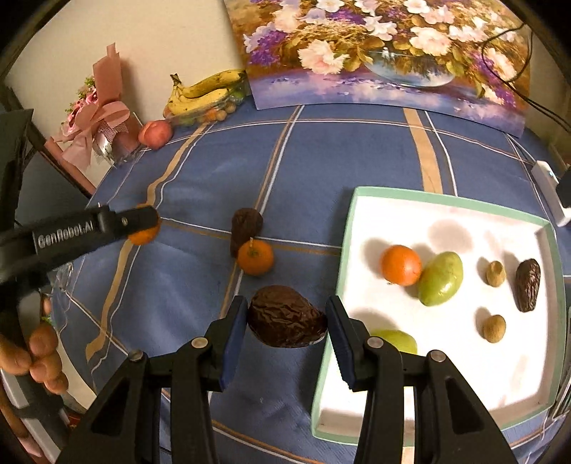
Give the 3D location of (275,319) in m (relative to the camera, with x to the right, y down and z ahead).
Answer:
(-0.004, 0.036, 0.102)

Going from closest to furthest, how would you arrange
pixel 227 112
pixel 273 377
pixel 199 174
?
1. pixel 273 377
2. pixel 199 174
3. pixel 227 112

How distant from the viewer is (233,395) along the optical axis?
0.550 ft

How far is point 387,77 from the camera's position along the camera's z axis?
10.32 inches

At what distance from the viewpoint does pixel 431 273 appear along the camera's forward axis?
0.147m

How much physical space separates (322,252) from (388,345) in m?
0.148

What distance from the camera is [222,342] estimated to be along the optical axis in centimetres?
7.5

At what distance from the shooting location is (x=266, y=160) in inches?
11.71

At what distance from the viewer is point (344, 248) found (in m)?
0.180

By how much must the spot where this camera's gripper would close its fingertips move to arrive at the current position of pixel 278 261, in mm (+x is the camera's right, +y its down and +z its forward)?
(-8, -20, 95)

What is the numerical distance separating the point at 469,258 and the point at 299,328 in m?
0.195

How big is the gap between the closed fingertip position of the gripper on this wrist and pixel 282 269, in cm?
9.0

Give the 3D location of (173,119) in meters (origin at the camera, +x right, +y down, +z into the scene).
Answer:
(-0.261, -0.294, 0.406)

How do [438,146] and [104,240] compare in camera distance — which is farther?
[438,146]

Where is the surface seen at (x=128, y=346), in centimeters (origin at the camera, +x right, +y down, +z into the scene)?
(-21.1, 13.8, 21.6)

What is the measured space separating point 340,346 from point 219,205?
0.248 metres

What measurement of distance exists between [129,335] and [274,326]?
0.253m

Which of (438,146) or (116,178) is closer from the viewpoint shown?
(438,146)

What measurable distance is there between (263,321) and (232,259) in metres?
0.144

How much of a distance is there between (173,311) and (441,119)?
1.662 ft

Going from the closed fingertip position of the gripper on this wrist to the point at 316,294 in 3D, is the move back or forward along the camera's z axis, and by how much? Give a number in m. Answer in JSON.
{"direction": "forward", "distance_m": 0.069}

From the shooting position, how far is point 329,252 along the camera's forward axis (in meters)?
0.213

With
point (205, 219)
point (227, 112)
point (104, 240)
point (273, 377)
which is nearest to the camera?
point (104, 240)

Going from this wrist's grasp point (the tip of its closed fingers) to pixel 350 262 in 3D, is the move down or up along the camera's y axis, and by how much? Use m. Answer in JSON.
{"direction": "up", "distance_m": 0.020}

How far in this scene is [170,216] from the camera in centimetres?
30.1

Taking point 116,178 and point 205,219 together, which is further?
point 116,178

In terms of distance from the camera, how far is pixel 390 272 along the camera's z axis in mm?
162
